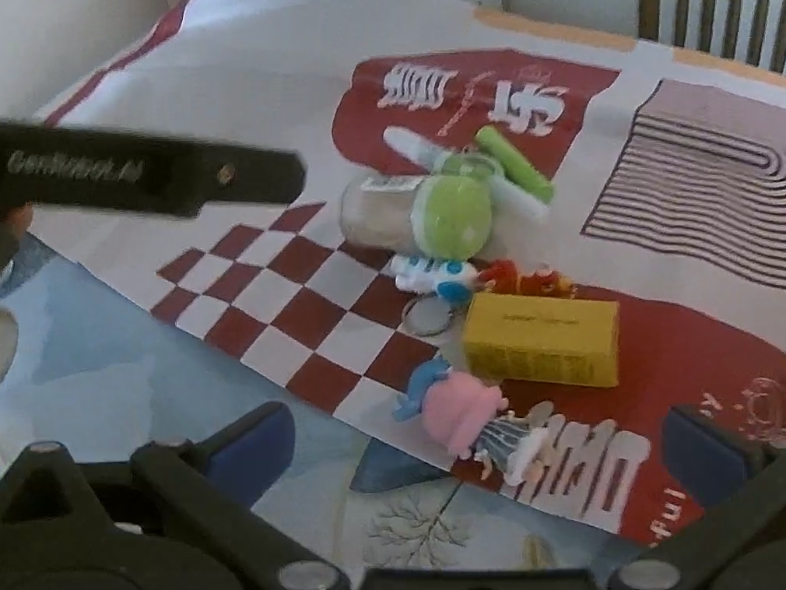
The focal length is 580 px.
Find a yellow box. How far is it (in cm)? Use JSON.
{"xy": [516, 335], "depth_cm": 26.9}
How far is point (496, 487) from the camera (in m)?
0.250
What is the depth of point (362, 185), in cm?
33.0
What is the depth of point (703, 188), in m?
0.368
